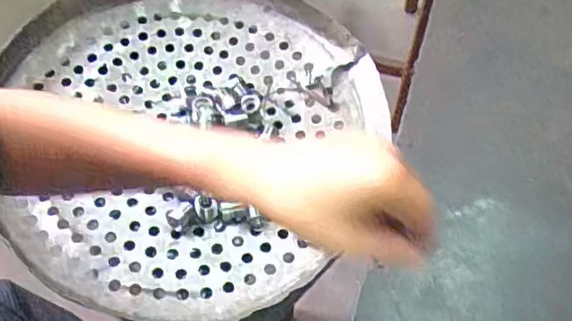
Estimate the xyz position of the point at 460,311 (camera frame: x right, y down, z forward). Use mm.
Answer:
(131, 114, 464)

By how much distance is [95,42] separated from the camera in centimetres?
63.0

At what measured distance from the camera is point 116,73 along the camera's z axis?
2.062 feet

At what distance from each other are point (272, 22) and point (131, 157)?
35.2cm

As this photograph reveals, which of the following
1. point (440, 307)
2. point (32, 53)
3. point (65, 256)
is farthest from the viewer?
point (32, 53)

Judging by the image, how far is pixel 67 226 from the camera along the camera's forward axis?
0.530m

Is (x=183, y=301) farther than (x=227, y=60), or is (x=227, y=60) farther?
(x=227, y=60)

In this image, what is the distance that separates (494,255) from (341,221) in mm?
196

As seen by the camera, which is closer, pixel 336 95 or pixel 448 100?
pixel 448 100

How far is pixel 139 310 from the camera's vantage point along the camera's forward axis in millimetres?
499

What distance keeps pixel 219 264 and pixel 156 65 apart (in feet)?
0.759

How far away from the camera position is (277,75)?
2.124 feet

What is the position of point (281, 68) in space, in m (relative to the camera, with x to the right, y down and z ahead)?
(-0.005, -0.098, 0.654)

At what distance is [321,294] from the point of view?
1.077 meters

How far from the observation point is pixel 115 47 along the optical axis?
635 millimetres

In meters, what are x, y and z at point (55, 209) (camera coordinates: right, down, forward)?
(-0.208, 0.045, 0.537)

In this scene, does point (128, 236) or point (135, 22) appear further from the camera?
point (135, 22)

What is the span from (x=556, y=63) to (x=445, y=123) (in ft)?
0.491

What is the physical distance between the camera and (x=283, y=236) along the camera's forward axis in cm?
55.9

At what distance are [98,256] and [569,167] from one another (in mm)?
417

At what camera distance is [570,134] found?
22.11 inches

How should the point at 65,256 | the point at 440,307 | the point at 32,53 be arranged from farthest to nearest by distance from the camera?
1. the point at 32,53
2. the point at 65,256
3. the point at 440,307

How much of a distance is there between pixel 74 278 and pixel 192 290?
0.101 meters
